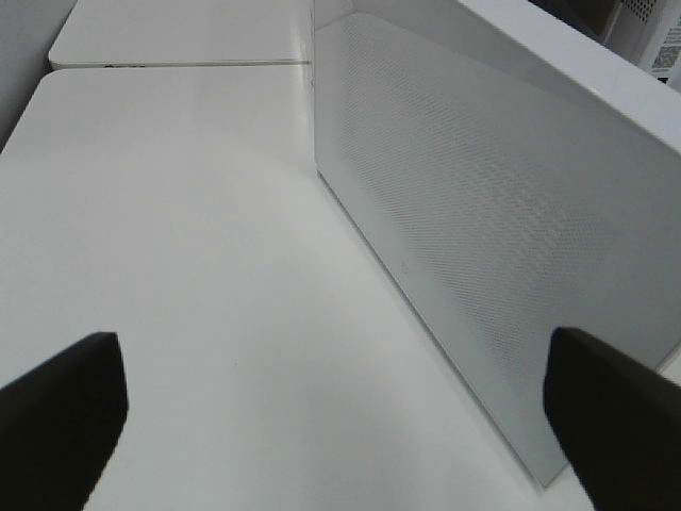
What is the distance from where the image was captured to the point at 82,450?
0.10m

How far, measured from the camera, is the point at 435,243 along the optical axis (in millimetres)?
347

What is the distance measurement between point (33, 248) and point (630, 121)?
462 millimetres

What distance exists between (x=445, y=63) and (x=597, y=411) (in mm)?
212

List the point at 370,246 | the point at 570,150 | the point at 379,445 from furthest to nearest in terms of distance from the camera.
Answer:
the point at 370,246
the point at 379,445
the point at 570,150

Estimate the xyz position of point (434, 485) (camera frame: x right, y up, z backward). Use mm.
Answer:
(60, -159, -332)

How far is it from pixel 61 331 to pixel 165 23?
489 millimetres

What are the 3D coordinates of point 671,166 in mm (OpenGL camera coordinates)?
(112, 22, -178)

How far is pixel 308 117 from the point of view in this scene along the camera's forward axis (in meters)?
0.59

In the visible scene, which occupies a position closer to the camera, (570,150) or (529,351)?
(570,150)

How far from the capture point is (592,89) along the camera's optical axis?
0.651ft

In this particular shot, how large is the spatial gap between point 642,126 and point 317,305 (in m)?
0.28

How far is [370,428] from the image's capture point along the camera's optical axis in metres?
0.36

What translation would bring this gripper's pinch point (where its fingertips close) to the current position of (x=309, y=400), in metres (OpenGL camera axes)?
(-0.021, -0.086, -0.248)

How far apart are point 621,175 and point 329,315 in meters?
0.26

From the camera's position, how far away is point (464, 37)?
0.25 m

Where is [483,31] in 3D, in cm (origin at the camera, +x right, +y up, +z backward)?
(6.6, 9.1, -24.0)

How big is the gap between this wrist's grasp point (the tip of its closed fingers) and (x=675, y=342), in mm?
151

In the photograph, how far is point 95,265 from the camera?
0.45m

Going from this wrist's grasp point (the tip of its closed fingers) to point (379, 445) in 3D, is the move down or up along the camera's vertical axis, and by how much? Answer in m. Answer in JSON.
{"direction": "down", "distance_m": 0.109}

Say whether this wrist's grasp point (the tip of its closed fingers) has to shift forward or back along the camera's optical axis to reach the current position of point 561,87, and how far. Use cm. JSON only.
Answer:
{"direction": "forward", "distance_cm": 9.0}

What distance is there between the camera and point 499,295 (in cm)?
29.9

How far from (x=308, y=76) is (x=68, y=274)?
35.9 cm

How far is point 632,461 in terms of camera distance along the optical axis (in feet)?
0.30

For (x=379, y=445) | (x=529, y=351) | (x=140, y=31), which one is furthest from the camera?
(x=140, y=31)

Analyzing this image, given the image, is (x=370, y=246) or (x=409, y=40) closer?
(x=409, y=40)

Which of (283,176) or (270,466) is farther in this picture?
(283,176)
